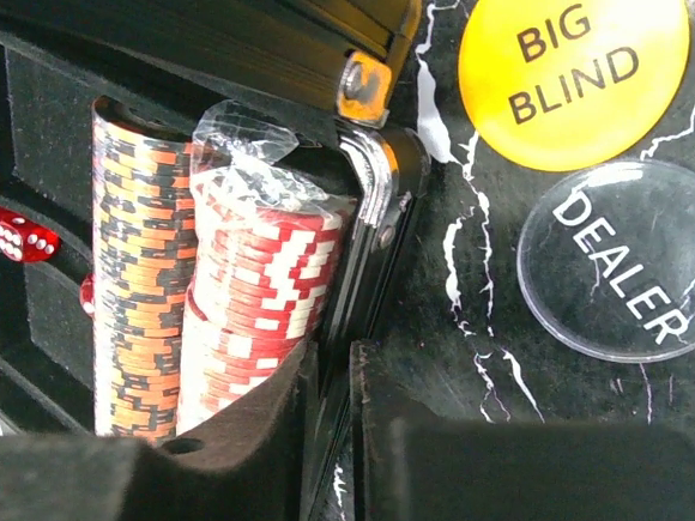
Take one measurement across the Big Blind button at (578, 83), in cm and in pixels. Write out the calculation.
Actual size ≈ 4.8 cm
Edges: (458, 83), (680, 83)
Apparent size = 680 - 458 = 222 px
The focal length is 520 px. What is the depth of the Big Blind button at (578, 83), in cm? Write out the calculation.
Depth = focal length * actual size / apparent size = 520 * 4.8 / 222 = 11.2 cm
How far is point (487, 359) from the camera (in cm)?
15.5
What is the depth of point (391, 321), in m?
0.168
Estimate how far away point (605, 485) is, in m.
0.032
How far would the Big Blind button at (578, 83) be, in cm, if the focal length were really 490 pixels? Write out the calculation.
Depth = focal length * actual size / apparent size = 490 * 4.8 / 222 = 10.6 cm
